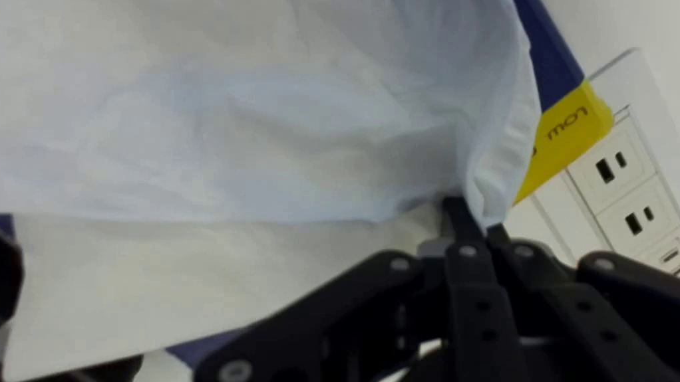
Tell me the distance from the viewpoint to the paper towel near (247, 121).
Close to 0.160 m.
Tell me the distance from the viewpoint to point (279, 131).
Close to 0.160 m.
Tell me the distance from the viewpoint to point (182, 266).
Close to 0.177 m.
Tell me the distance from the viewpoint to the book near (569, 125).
Close to 0.165 m.
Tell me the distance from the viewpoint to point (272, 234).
Close to 0.175 m.
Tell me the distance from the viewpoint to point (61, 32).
Close to 0.147 m.
